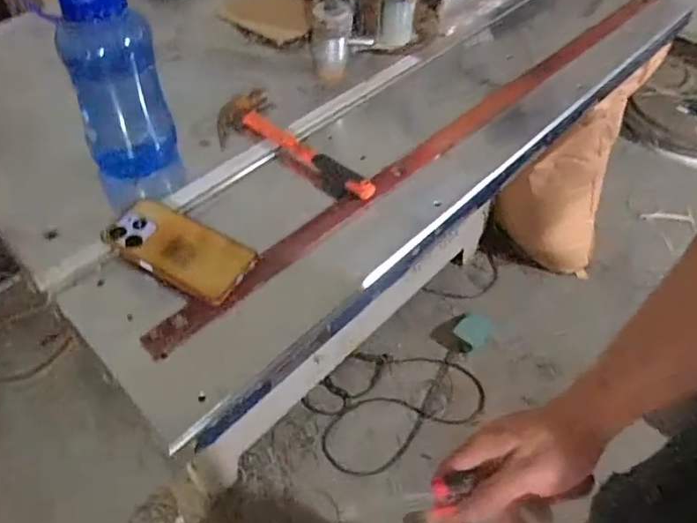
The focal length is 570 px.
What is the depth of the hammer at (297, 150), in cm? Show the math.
Opposite edges: (222, 107), (375, 189)
True size across the view ≈ 22.9 cm
Size in pixels = √((375 − 222)² + (189 − 107)²) = 174 px
Distance = focal length × true size / size in pixels = 570 × 22.9 / 174 = 75.0 cm
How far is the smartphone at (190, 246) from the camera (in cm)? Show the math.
Opposite edges: (116, 219), (239, 284)
True size across the view ≈ 15.5 cm
Size in pixels = √((239 − 116)² + (284 − 219)²) = 139 px
Distance = focal length × true size / size in pixels = 570 × 15.5 / 139 = 63.6 cm
